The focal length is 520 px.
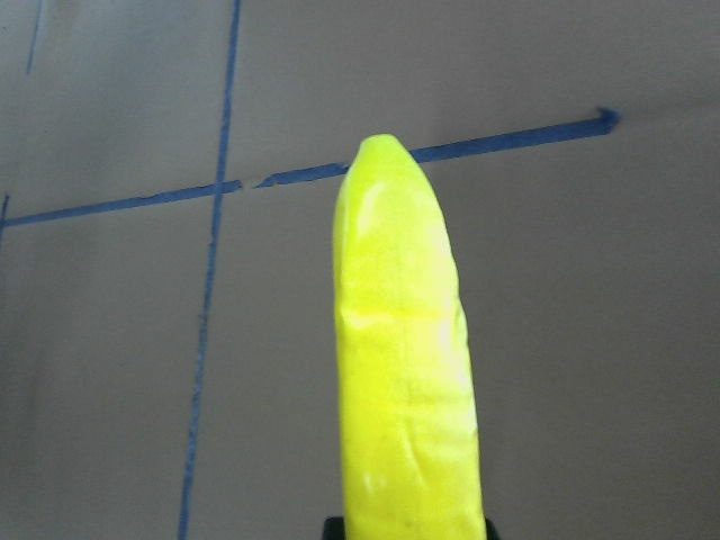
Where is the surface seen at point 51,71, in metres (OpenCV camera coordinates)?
(-0.418, -0.266, 0.699)

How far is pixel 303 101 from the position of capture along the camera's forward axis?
46.2 cm

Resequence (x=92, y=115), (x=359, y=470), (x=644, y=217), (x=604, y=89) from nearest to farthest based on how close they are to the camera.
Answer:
1. (x=359, y=470)
2. (x=644, y=217)
3. (x=604, y=89)
4. (x=92, y=115)

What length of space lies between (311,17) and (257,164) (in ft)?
0.471

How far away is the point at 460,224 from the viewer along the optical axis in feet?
1.112

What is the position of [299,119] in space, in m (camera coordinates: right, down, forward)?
(-0.054, -0.131, 0.459)

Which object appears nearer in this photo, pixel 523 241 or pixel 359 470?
pixel 359 470

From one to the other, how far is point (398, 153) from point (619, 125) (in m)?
0.201

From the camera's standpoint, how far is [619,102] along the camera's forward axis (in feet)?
0.956

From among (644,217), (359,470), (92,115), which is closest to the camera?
(359,470)

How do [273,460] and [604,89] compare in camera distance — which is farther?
[273,460]

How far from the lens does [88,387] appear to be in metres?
0.547

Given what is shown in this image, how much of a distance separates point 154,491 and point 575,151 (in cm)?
43.8

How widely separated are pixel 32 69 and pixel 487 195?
713 millimetres

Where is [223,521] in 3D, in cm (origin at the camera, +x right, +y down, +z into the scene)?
(-11.2, 20.5, 42.0)

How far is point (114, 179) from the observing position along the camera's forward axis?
0.589 meters

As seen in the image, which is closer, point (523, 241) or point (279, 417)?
point (523, 241)

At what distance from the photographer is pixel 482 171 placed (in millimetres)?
336

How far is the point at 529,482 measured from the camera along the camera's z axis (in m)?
0.284

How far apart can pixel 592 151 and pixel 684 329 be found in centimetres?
10.8

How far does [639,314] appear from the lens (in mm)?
266

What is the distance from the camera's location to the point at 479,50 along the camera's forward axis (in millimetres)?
355

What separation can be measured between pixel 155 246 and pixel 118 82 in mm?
230
